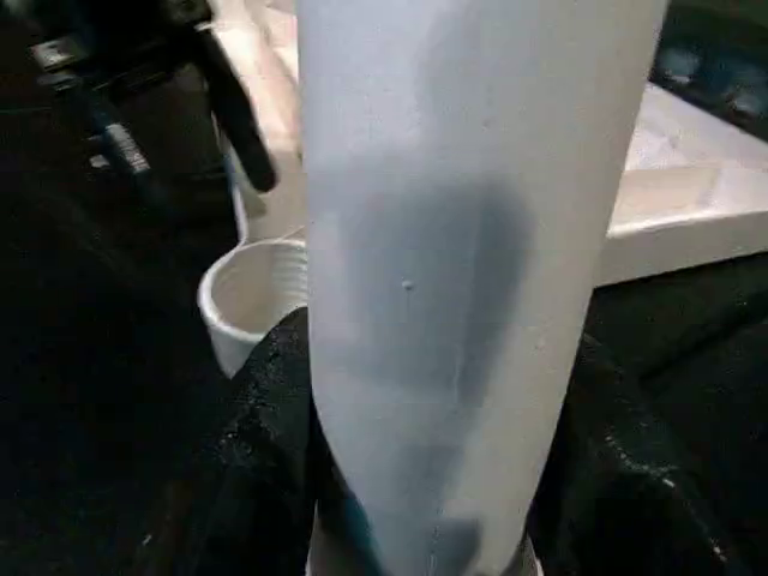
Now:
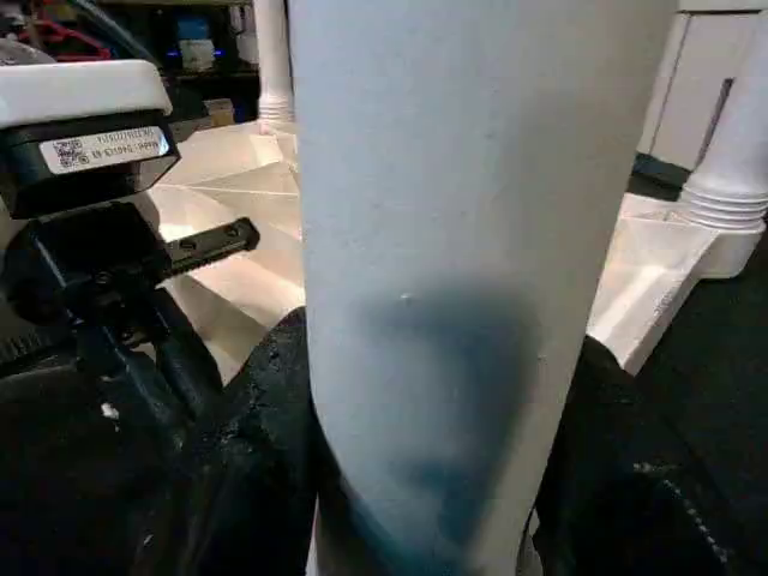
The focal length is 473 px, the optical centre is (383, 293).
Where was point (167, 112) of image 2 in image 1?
out of view
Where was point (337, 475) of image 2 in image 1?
on the gripper
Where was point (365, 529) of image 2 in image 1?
on the gripper
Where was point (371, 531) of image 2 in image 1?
on the gripper
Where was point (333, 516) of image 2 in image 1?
on the gripper
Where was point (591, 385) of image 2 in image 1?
on the gripper
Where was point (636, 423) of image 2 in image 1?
on the gripper
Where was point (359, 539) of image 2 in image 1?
on the gripper
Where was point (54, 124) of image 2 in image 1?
out of view
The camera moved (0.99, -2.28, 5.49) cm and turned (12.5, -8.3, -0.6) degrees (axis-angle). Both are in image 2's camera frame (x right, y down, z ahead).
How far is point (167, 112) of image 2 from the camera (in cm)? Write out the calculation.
In image 1: out of view, so can't triangulate
Depth ≈ 15.0 cm
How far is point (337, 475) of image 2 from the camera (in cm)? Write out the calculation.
In image 1: it moves with the camera, so can't triangulate
Depth ≈ 6.8 cm
